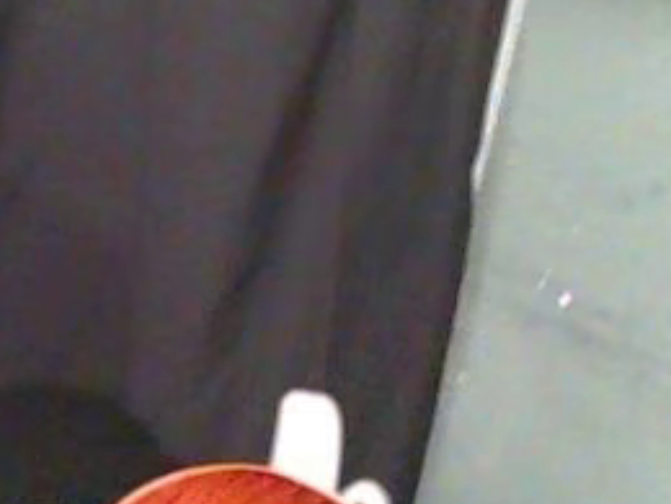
**Question:** How far is the spot at pixel (58, 89) from where the picture was taken?
Options: 81 centimeters | 40 centimeters
**Answer:** 81 centimeters

**Question:** How far is the spot at pixel (339, 295) from where the picture was taken?
Options: 55 centimeters | 177 centimeters | 99 centimeters
**Answer:** 99 centimeters

**Question:** How far is the spot at pixel (89, 370) from where the picture was taken?
Options: 168 centimeters | 93 centimeters | 303 centimeters | 549 centimeters
**Answer:** 93 centimeters

**Question:** How far is the spot at pixel (419, 58) from where the picture was taken?
Options: 152 centimeters | 92 centimeters | 251 centimeters
**Answer:** 92 centimeters

**Question:** How far is the spot at pixel (96, 482) from where the picture was taken?
Options: 114 centimeters | 79 centimeters
**Answer:** 79 centimeters

